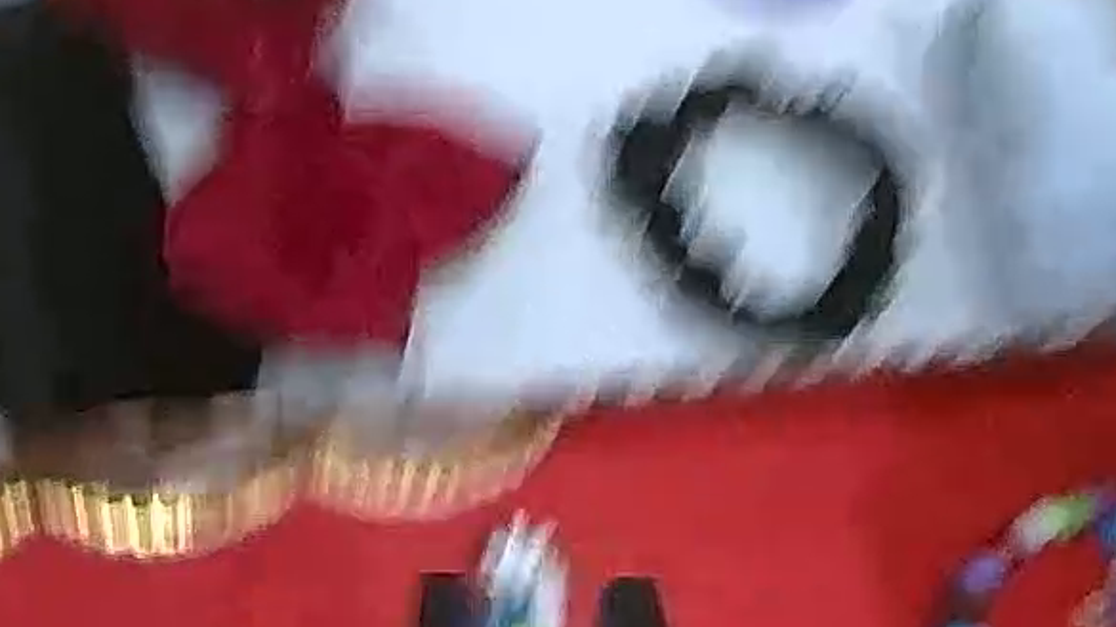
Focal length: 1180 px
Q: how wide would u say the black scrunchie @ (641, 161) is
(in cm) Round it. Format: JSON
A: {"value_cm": 6}
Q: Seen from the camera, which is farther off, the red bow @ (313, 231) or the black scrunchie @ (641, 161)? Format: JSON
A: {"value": "black scrunchie"}
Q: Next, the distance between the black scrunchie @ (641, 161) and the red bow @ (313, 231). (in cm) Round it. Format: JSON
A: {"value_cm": 7}
